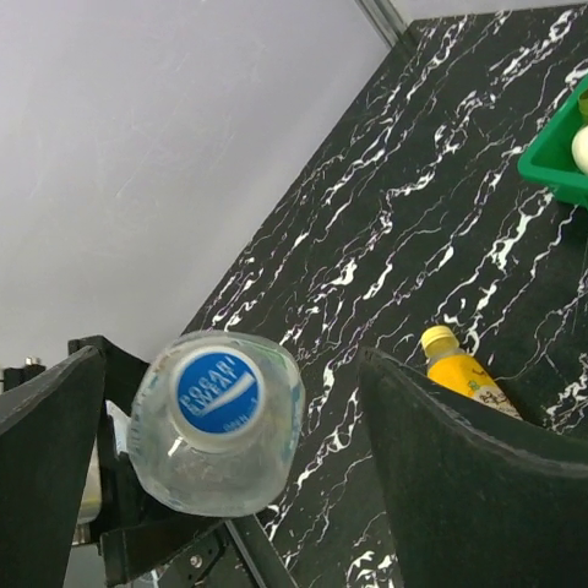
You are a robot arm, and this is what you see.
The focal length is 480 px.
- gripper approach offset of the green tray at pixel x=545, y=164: 29.6 centimetres
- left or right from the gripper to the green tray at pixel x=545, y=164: Right
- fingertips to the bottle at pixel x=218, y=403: 1.5 centimetres
